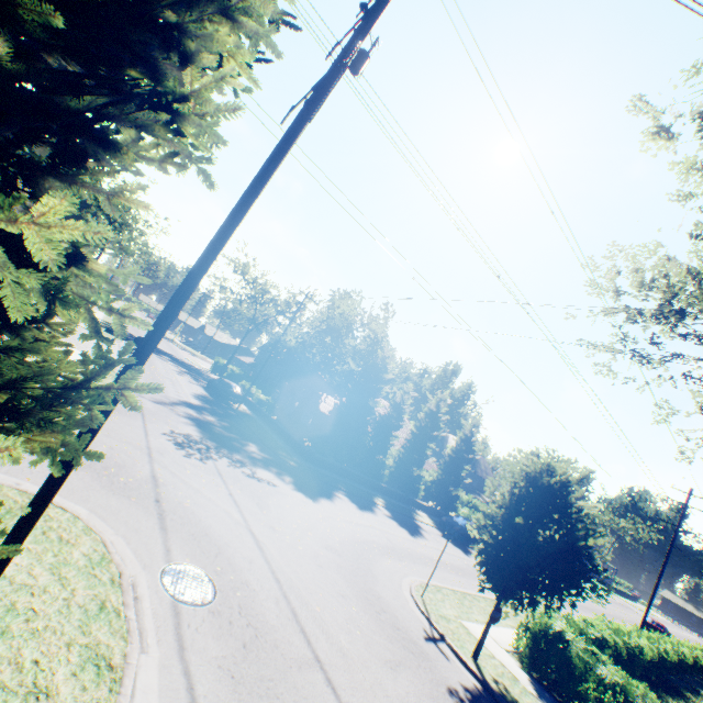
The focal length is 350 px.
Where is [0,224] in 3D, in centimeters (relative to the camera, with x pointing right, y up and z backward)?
(-193, 70, -193)

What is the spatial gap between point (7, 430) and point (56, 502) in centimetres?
505

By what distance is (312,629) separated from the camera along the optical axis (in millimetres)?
7402

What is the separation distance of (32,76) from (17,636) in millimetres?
5781

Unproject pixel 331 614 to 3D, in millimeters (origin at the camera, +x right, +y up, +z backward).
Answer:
(-481, -6227, -8320)

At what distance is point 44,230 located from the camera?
1991mm

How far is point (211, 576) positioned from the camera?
23.8 ft

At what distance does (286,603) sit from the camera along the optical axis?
7.77 meters

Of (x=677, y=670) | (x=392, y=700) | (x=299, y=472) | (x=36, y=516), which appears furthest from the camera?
(x=677, y=670)

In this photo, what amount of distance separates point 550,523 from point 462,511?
96.9 feet

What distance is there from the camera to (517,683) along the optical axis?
9945 millimetres

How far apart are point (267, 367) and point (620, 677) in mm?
54658

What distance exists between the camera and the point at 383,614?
9727 mm

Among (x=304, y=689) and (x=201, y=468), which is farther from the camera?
(x=201, y=468)

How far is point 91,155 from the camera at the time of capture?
2736 millimetres

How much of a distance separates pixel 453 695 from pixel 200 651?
6107mm

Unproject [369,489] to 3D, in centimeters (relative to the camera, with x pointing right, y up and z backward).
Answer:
(143, -1091, -2783)

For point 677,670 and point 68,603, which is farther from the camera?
point 677,670

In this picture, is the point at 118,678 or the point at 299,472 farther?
the point at 299,472

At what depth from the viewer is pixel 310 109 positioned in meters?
5.75

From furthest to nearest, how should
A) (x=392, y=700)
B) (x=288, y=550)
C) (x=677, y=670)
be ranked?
(x=677, y=670) → (x=288, y=550) → (x=392, y=700)

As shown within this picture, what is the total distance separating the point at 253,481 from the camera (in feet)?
47.4

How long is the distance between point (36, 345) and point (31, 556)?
196 inches
